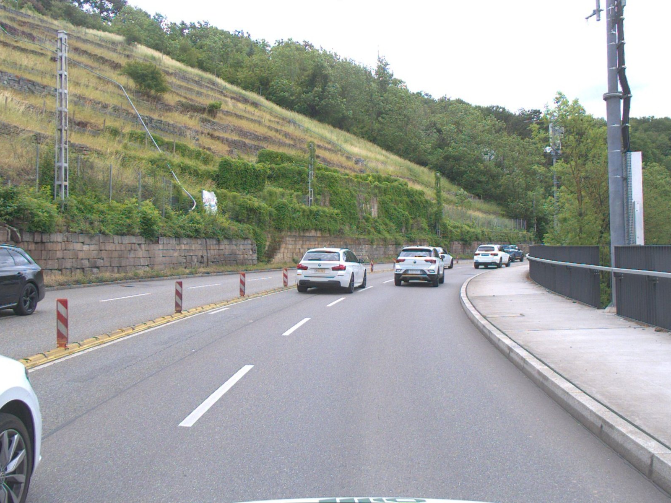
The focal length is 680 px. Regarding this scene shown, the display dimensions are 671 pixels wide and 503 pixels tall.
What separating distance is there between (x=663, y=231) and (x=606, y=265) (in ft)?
52.2

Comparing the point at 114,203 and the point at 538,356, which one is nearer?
the point at 538,356

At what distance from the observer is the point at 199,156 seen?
153ft

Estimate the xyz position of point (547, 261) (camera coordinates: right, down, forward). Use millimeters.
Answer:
(6297, 274, 20104)

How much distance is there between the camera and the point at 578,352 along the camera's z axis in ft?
29.5

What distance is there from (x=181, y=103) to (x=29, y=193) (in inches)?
1433

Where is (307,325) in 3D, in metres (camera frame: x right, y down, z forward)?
(-0.56, 1.40, 13.56)

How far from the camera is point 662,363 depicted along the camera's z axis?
7.97 metres

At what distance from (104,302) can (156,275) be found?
36.1ft

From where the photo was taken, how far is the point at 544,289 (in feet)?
67.7

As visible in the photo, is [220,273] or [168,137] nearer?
[220,273]

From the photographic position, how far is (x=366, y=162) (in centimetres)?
7960

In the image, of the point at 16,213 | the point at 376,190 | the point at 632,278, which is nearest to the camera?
the point at 632,278

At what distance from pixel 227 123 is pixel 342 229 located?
16837 mm

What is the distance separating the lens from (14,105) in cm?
3556

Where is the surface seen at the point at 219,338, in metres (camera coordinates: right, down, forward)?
(-1.94, 1.39, 11.33)

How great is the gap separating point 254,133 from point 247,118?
5.30m

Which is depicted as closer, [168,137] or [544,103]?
[544,103]

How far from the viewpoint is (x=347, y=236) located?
5562cm

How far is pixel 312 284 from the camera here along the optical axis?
70.6 ft

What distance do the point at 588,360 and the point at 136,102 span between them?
153ft

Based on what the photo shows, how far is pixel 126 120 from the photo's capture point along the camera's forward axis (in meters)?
45.4

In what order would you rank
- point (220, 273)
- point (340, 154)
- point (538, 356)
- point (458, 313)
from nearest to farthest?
point (538, 356), point (458, 313), point (220, 273), point (340, 154)
